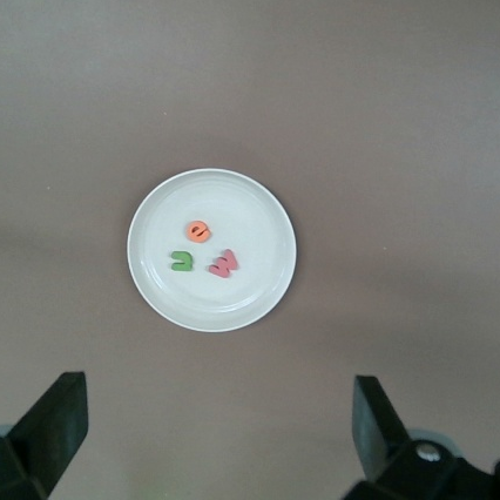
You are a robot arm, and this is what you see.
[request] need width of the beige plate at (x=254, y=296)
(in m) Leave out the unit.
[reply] 0.200
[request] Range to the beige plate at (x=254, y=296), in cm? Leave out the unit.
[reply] 56.0
